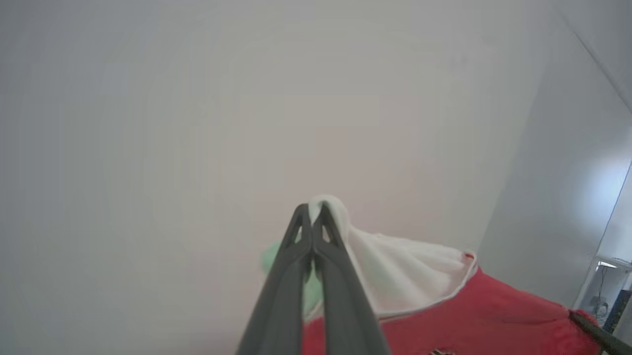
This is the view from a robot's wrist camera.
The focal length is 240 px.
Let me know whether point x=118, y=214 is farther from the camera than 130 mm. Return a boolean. true
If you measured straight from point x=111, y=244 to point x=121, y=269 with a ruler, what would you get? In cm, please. approx 3.0 cm
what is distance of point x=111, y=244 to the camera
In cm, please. Around 24.3 cm.
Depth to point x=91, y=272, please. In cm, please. About 23.9 cm from the camera.
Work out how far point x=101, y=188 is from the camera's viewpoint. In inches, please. I'd say 10.1 in.
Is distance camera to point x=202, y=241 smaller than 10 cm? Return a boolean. false
